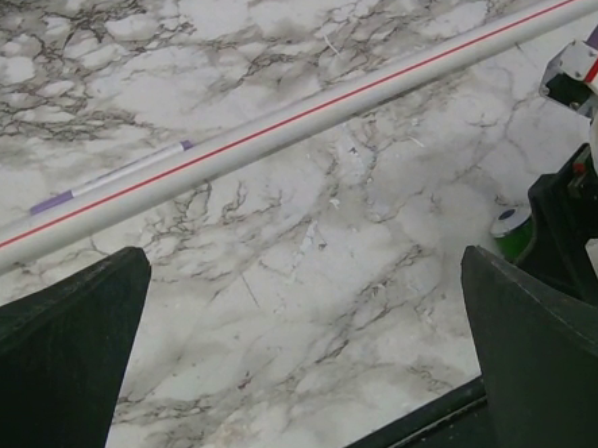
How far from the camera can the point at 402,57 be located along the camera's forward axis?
17.90 inches

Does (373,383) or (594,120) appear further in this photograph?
(373,383)

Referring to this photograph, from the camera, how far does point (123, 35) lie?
1.376 feet

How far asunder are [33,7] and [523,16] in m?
0.422

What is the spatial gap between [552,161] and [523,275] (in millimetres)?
400

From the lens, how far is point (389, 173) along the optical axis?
44.0cm

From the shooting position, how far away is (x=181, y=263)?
406 millimetres

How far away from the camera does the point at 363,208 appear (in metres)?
0.433

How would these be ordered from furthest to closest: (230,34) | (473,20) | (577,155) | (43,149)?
(473,20) > (230,34) > (43,149) > (577,155)

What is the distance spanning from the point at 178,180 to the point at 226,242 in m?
0.060

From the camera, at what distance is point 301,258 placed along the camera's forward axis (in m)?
0.420

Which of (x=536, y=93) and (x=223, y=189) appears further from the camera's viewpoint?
(x=536, y=93)

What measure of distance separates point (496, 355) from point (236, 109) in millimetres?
344

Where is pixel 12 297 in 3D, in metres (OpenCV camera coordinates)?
(-0.201, 0.051, 0.386)

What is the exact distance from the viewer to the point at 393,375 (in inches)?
16.56

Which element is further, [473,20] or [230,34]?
[473,20]

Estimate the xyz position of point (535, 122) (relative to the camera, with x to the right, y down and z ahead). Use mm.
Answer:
(217, -93, 468)

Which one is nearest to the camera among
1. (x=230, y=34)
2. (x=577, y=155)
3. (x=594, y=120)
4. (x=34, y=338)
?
(x=34, y=338)

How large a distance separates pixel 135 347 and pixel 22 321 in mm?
315

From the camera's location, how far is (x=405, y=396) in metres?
0.420

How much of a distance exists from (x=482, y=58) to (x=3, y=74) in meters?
0.398

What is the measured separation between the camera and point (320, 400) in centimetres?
41.0

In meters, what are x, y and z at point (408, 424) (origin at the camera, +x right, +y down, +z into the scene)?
(0.086, 0.157, 0.419)
